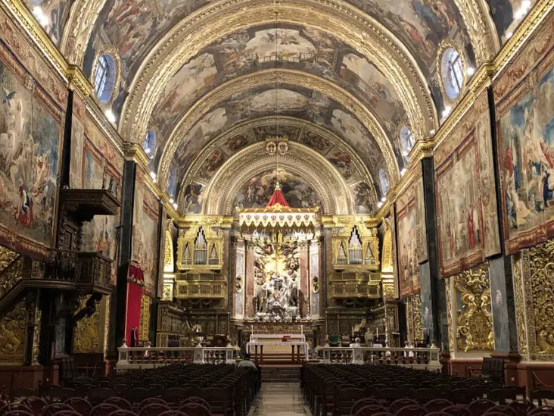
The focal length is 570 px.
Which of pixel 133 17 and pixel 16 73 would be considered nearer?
pixel 16 73

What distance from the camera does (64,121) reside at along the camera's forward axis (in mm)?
17291

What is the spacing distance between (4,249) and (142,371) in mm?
5376

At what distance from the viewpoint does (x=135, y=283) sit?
933 inches

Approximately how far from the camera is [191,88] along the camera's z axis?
91.2 feet

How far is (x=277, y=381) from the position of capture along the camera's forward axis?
917 inches

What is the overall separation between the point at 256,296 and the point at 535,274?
2315 centimetres

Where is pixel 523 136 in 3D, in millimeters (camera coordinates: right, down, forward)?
(6484, -1868, 15050)

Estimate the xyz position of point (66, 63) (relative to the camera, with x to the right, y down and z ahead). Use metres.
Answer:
(-6.35, -4.35, 17.12)

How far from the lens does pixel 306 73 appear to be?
2928 centimetres

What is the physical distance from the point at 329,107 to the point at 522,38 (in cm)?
1718

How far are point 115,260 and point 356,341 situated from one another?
10.8m

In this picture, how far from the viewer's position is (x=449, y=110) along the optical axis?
21.1 metres

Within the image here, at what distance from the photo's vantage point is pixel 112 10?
18.9 metres

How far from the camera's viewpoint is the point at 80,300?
16.9 meters

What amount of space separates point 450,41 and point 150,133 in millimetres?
14294

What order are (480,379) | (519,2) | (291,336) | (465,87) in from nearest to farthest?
(480,379), (519,2), (465,87), (291,336)

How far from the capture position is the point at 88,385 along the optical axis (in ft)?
31.6

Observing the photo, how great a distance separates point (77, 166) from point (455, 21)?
13.2m

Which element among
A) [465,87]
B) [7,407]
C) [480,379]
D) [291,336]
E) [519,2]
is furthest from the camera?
[291,336]

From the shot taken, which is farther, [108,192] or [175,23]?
[175,23]

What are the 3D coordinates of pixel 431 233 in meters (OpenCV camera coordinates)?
(6.21, 1.01, 22.78)
